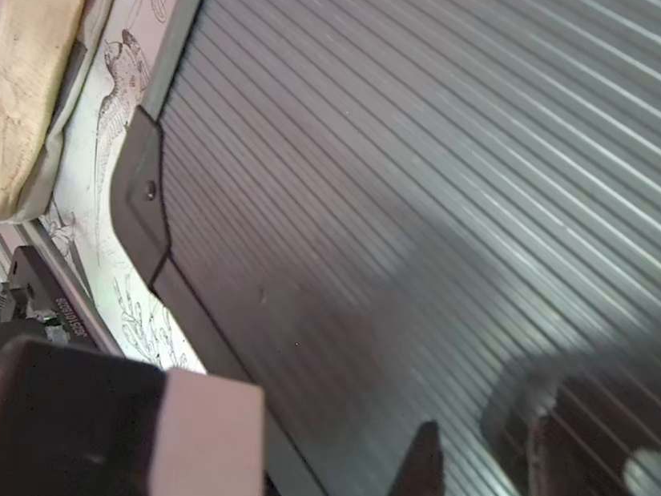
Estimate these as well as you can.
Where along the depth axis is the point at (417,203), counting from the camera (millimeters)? 117 mm
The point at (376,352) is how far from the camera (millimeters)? 127 mm
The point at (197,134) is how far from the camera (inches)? 6.9 in
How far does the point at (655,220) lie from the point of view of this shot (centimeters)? 7.9 cm
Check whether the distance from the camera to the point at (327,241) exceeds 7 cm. yes
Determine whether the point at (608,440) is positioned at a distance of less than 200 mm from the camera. yes
